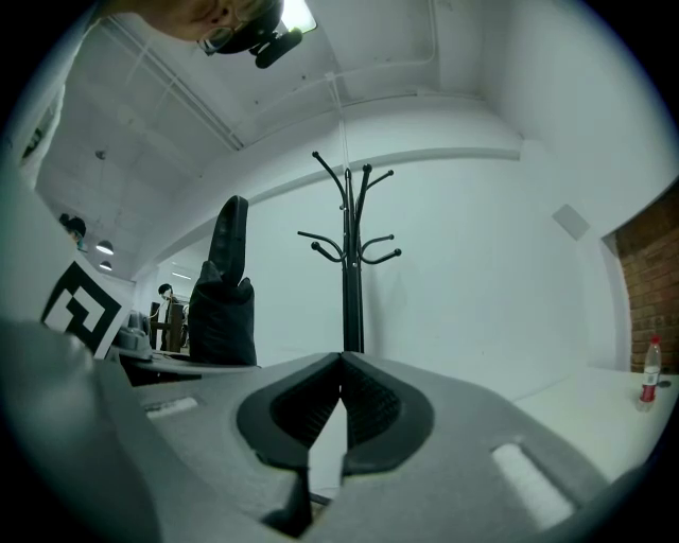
Looking through the camera, the coat stand seen at column 348, row 264 is about 44 cm away.
From where the picture was taken, the umbrella seen at column 225, row 286 is about 13 cm away.
From the lens, point column 244, row 326 is about 14 cm away.
Of point column 225, row 281 and point column 416, row 138, the more distant from the viewpoint is point column 416, row 138.
The straight-line distance between the coat stand seen at column 348, row 264 and the umbrella seen at column 225, row 286 is 34 cm.
